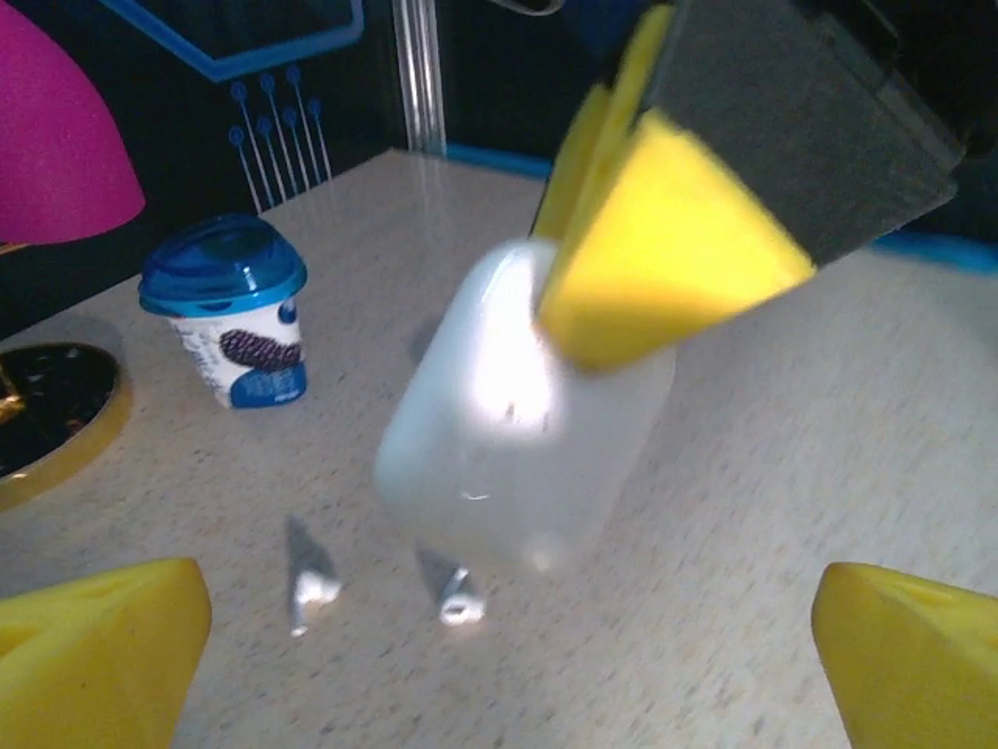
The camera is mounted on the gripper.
How does the case at pixel x=499, y=422 compare with the earbuds in distance from the camera? Answer farther or closer. Answer: closer
Relative to the cup, is the case at pixel x=499, y=422 farther from or closer to the camera? Answer: closer
The cup: which way does the case at pixel x=499, y=422 have to move to get there, right or left? Answer: left
Direction check: does moving the earbuds to the cup mean going left or right in the image? Answer: left
Does the cup have a width smaller than 0.25m? Answer yes or no. Answer: Yes.
Quick one: in the image, is the earbuds down or up from the case at pixel x=499, y=422? Answer: down
